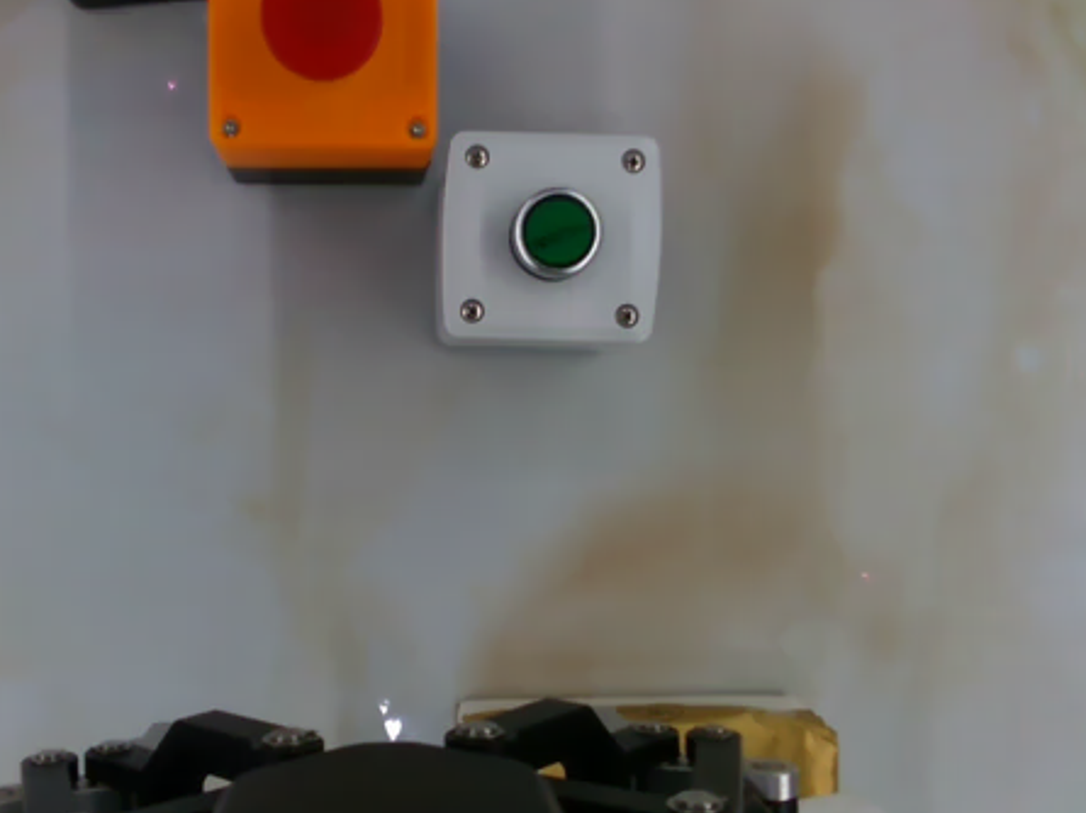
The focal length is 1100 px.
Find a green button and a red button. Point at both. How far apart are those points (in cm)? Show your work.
Green button: pixel (558, 222), depth ≈ 36.3 cm
Red button: pixel (310, 47), depth ≈ 35.9 cm
Gap in the image plane ≈ 9.9 cm
Depth gap = 36.3 − 35.9 = 0.4 cm
Straight-line distance = √(gap in the image plane² + depth gap²) = √(9.9² + 0.4²) = 9.9 cm
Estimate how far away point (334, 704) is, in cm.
44.9
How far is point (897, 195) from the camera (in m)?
0.450
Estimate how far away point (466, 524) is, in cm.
44.9
